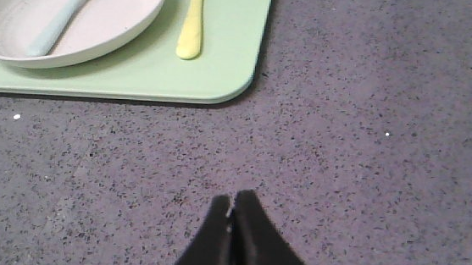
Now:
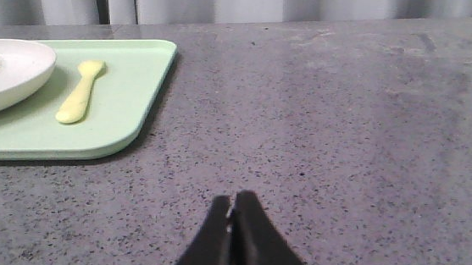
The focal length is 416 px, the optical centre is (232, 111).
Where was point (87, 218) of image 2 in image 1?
[219, 167]
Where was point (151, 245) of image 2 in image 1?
[275, 201]
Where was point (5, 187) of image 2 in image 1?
[147, 128]
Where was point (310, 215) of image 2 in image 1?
[419, 184]
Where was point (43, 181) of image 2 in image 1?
[177, 124]
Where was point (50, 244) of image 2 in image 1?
[193, 191]
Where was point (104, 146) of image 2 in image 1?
[225, 95]
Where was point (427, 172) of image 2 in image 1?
out of view
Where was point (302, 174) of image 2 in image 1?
[414, 135]
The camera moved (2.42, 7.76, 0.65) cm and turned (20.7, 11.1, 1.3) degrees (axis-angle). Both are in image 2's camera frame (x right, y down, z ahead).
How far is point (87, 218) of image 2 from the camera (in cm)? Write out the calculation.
Same point in image 1: (219, 167)
Lens distortion: small
Without the rotation = (219, 167) rotated by (-20.7, -11.1, -1.3) degrees = (132, 342)
Parallax in y = 342 - 218 = 124 px
Pixels from centre = 342 - 111 = 231 px
Depth = (focal length * move down - pixels from centre * move ahead) / parallax = (416 * 7.76 - 231 * 0.65) / 124 = (3228.16 - 150.15) / 124 = 3078.01 / 124 = 24.8 cm
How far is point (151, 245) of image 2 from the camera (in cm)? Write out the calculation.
Same point in image 1: (275, 201)
Lens distortion: small
Without the rotation = (275, 201) rotated by (-20.7, -11.1, -1.3) degrees = (198, 380)
Parallax in y = 380 - 245 = 135 px
Pixels from centre = 380 - 111 = 269 px
Depth = (focal length * move down - pixels from centre * move ahead) / parallax = (416 * 7.76 - 269 * 0.65) / 135 = (3228.16 - 174.85) / 135 = 3053.31 / 135 = 22.6 cm
